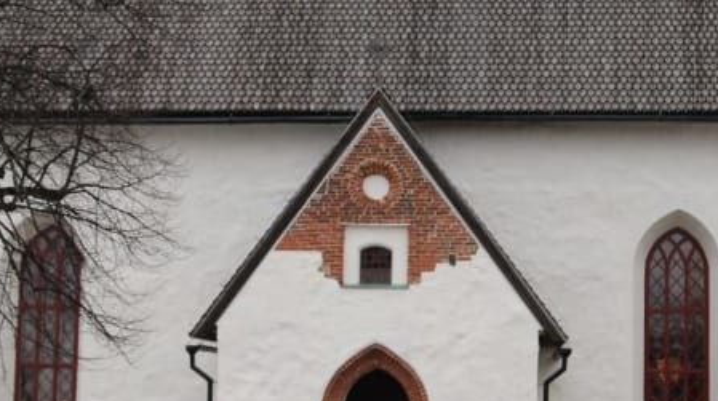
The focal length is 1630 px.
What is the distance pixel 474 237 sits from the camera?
80.2 feet

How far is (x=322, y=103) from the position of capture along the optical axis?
27.3 metres

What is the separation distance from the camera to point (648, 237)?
2703 centimetres

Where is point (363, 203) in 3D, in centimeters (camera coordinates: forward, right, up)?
(2479, 7, -5)

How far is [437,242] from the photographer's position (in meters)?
24.6

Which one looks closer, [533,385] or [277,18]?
[533,385]

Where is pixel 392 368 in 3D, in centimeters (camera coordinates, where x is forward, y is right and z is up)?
(2485, 51, -257)

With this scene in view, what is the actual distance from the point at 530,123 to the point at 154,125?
6.30 meters

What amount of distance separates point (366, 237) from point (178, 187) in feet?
14.4

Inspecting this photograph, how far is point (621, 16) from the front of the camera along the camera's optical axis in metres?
28.2

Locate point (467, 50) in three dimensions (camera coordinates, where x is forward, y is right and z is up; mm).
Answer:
(27949, 1863, 2573)

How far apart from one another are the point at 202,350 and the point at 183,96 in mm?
4307

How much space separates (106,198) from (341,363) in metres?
4.54

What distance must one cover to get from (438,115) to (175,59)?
474 centimetres

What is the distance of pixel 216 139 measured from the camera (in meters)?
27.8

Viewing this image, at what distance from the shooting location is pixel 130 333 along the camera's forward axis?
89.8ft

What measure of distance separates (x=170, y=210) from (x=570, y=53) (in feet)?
23.9

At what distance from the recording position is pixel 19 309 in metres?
24.2

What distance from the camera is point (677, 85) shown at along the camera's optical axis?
88.4 ft
